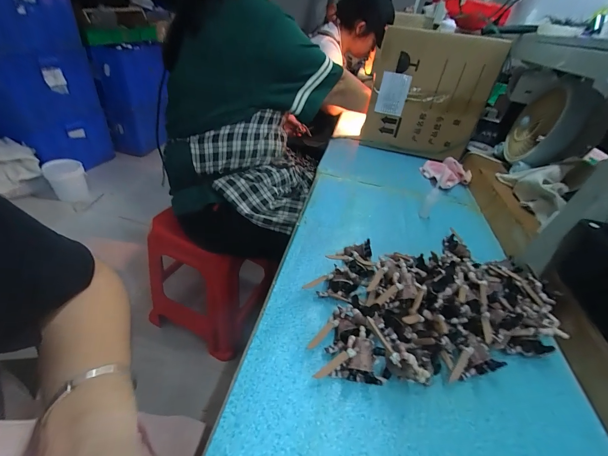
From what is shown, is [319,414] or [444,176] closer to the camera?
[319,414]

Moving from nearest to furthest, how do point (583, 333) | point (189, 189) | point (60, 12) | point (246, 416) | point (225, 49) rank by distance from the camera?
point (246, 416) < point (583, 333) < point (189, 189) < point (225, 49) < point (60, 12)

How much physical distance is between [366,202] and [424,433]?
0.438 metres

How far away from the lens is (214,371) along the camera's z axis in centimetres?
98.4

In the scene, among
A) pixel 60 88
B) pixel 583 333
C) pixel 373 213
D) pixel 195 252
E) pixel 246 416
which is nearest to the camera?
pixel 246 416

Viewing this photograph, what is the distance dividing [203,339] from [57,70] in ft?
4.605

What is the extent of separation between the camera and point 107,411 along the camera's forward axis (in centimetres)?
19.8

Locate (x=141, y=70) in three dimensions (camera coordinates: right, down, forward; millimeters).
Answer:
(-882, -855, 1497)

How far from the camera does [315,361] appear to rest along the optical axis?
0.332 meters

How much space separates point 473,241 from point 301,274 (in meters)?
0.420

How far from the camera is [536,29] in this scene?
723mm

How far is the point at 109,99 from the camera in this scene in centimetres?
165.3

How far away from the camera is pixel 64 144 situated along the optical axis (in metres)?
1.528

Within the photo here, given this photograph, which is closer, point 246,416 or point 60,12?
point 246,416

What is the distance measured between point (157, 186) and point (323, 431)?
65.41 inches

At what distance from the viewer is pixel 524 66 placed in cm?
78.6

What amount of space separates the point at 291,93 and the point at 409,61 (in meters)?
0.348

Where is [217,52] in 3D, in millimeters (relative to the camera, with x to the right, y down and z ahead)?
(-318, -646, 1016)

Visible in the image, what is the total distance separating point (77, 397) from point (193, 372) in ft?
2.943

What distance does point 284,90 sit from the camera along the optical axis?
684 millimetres

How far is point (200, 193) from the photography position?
65.5 centimetres

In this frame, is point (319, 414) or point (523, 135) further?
point (523, 135)

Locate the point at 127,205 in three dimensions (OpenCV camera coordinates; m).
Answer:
(-0.978, -0.123, 1.522)
